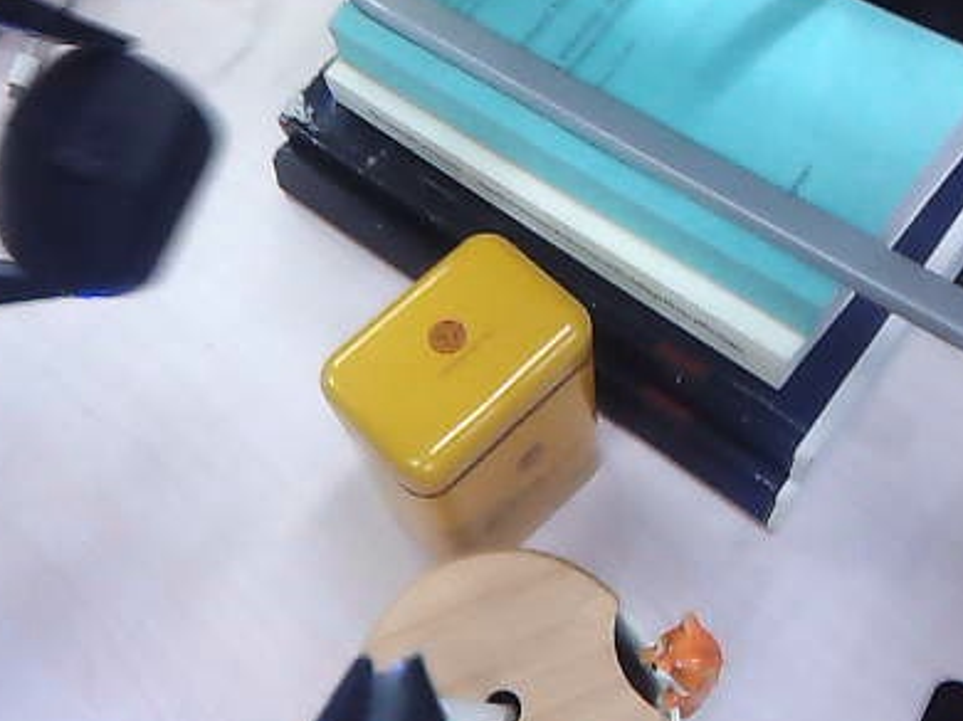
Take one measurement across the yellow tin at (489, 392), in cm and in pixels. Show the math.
True size ≈ 8.6 cm
Edge pixels: (386, 482), (584, 311)
Size in the image = √((584 - 386)² + (482 - 311)²) = 262 px
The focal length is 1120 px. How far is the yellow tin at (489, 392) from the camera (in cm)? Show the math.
Depth = focal length × true size / size in the image = 1120 × 8.6 / 262 = 36.8 cm
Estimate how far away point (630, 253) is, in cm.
45.7
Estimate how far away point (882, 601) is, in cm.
44.6
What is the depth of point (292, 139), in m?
0.555
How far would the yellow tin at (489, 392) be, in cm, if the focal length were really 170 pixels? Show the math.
Depth = focal length × true size / size in the image = 170 × 8.6 / 262 = 5.6 cm
